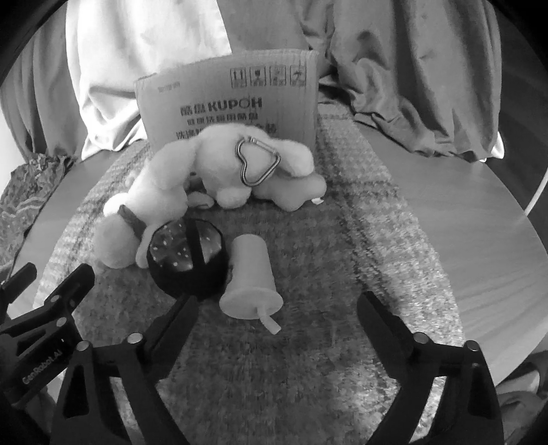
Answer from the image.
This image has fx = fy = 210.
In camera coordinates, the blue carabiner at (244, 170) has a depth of 169 millimetres.
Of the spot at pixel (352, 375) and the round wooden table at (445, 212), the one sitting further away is the round wooden table at (445, 212).
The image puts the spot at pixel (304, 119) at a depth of 220 millimetres.
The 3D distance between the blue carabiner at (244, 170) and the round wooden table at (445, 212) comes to 265 millimetres.
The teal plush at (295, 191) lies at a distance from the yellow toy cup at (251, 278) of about 109 millimetres.
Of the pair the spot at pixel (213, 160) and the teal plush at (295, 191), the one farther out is the teal plush at (295, 191).
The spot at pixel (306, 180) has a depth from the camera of 208 millimetres.
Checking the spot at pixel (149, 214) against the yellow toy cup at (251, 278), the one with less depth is the yellow toy cup at (251, 278).
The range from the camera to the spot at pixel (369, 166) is 270 millimetres.
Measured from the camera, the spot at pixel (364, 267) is 170 millimetres away.
